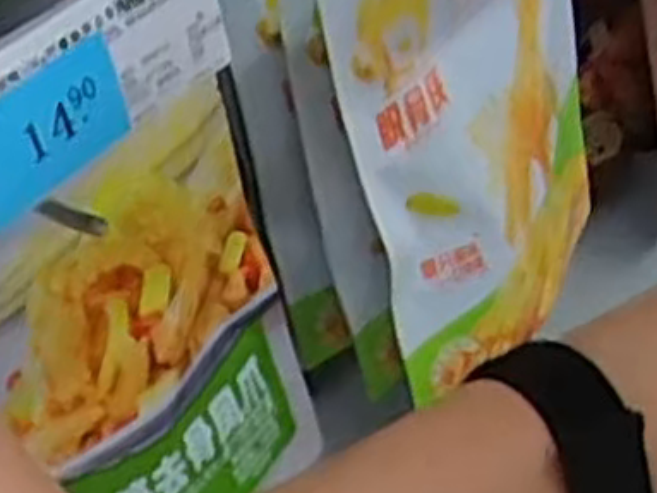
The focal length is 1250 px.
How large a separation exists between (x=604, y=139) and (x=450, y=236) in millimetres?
203

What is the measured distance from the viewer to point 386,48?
0.465 meters

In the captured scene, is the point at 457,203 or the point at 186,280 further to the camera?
the point at 457,203

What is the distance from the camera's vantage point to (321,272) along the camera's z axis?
1.871 feet

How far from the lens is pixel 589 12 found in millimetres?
634

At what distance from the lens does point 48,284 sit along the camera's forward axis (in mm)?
425

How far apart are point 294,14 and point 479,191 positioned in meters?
0.125

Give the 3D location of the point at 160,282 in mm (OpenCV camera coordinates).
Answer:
(-60, 13, 451)

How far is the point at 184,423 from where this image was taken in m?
0.488

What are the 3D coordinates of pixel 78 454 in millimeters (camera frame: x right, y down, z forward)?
(-89, 74, 456)

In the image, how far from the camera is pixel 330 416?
0.709 m

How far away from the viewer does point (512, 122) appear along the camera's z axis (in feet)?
1.778

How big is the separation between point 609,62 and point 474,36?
0.169 m

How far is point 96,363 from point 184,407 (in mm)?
51

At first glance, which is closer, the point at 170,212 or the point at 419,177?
the point at 170,212

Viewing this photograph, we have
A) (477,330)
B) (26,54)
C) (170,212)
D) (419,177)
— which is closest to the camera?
(26,54)

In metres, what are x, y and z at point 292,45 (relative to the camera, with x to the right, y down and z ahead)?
(-0.014, -0.076, 0.466)

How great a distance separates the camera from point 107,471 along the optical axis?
468 mm

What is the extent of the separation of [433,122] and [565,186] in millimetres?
142

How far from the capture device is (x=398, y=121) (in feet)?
1.580

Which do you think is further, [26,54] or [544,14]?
[544,14]

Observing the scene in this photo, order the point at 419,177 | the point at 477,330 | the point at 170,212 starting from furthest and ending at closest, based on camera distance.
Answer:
the point at 477,330 → the point at 419,177 → the point at 170,212

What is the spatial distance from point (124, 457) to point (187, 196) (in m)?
0.101
